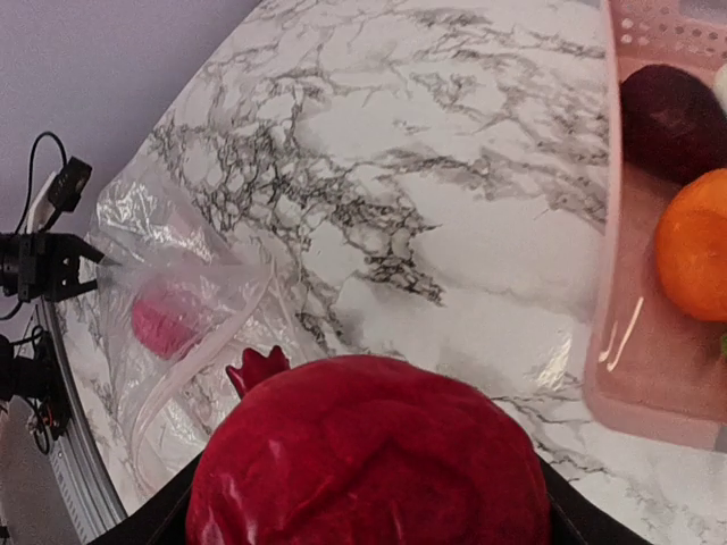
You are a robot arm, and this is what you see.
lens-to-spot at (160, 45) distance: 0.550 m
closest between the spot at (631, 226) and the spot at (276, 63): the spot at (631, 226)
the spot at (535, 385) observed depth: 0.209 m
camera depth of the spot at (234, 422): 0.070 m
